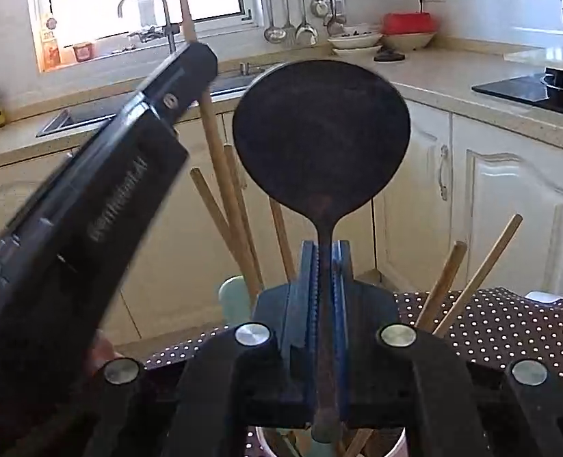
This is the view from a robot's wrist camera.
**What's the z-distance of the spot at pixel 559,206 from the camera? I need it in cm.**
About 62.2 cm from the camera.

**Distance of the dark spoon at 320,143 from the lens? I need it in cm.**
About 11.0 cm.

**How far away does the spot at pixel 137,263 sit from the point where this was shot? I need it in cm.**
Approximately 119.5 cm.

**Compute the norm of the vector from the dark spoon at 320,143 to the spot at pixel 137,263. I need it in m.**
Somewhere around 1.176 m.

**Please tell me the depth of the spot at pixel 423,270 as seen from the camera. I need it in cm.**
That's 118.9 cm.

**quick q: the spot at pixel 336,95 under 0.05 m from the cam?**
no

